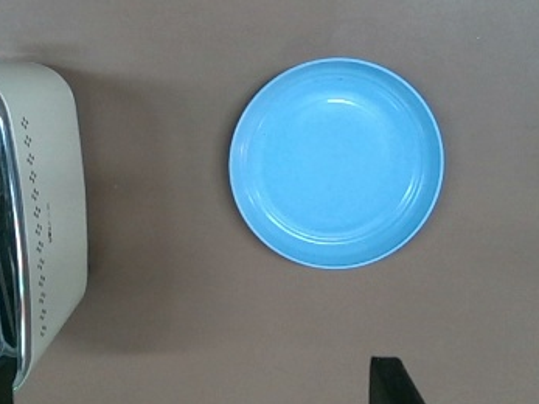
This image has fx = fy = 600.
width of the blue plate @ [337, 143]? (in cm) 19.9 cm
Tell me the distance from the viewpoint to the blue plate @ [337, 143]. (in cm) 57.3 cm
